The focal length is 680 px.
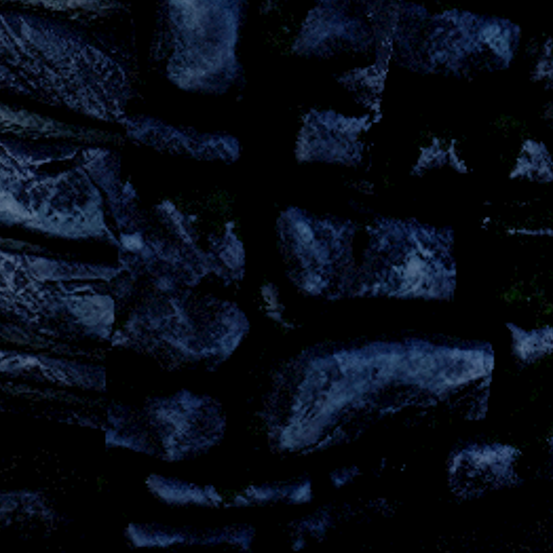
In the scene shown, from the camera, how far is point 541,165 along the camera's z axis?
87.2 inches

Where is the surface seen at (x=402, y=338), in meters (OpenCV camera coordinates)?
(0.44, 0.20, 2.28)

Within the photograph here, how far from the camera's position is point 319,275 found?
6.82 feet

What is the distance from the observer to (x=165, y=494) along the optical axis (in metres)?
2.28

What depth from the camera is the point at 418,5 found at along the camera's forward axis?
1943mm

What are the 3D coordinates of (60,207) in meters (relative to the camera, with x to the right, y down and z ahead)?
(-0.68, -0.24, 2.37)

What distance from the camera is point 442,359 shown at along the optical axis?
2.31 m

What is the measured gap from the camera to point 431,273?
86.7 inches

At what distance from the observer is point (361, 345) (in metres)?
2.24

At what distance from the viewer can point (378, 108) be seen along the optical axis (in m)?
1.99

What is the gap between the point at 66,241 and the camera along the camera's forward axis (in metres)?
2.43
